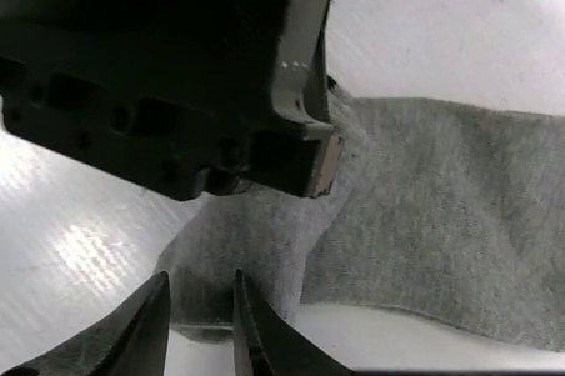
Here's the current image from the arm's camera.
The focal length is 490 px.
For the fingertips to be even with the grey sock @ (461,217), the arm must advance 3.2 centimeters.
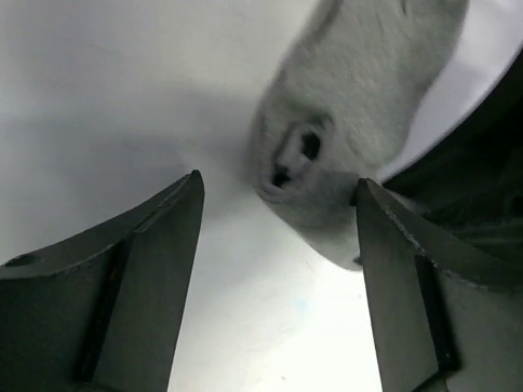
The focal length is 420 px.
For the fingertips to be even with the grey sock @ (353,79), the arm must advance 5.3 centimeters.
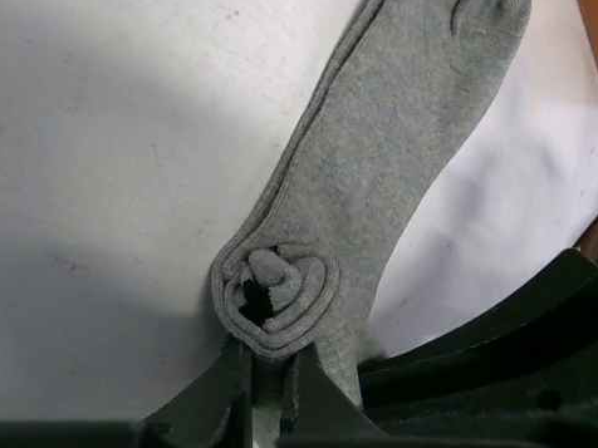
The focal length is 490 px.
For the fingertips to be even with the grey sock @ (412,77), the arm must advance 8.2 centimeters.
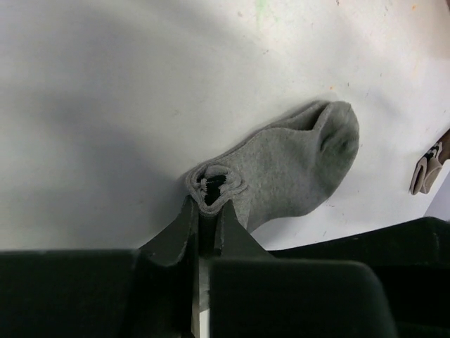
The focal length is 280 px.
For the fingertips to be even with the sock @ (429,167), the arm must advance 18.9 centimeters.
